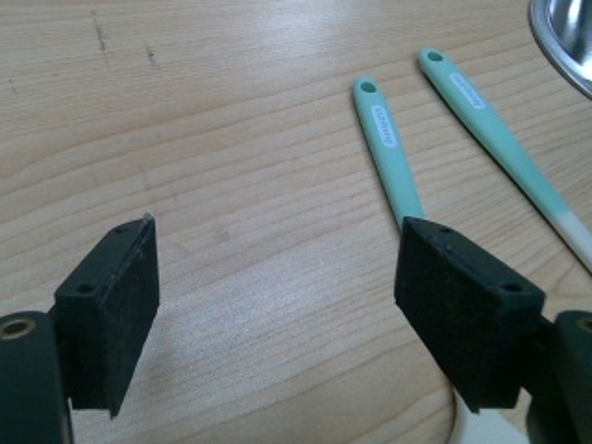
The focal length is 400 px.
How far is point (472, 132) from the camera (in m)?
0.190
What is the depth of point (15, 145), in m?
0.164
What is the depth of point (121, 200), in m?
0.158
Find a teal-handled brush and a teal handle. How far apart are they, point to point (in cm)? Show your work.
Teal-handled brush: at (457, 91), depth ≈ 19.5 cm
Teal handle: at (380, 128), depth ≈ 17.8 cm
Gap in the image plane ≈ 4.9 cm
Depth gap = 19.5 − 17.8 = 1.7 cm
Total distance = √(gap in the image plane² + depth gap²) = √(4.9² + 1.7²) = 5.2 cm
